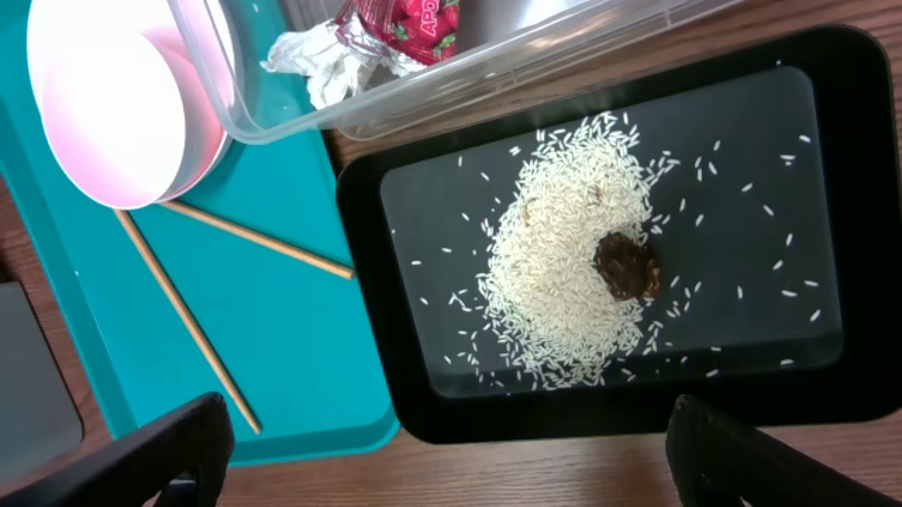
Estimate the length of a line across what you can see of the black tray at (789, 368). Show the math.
Physical span ≈ 19.4 cm
Edges: (609, 90), (638, 432)
Span in the image = √((638 - 609)² + (432 - 90)²) = 343 px
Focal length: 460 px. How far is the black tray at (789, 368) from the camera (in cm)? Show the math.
Distance = focal length × physical span / span in the image = 460 × 19.4 / 343 = 26.0 cm
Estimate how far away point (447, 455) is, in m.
0.340
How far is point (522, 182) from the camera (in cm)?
27.9
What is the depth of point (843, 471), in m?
0.265
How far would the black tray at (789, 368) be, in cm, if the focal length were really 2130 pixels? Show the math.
Distance = focal length × physical span / span in the image = 2130 × 19.4 / 343 = 120.5 cm
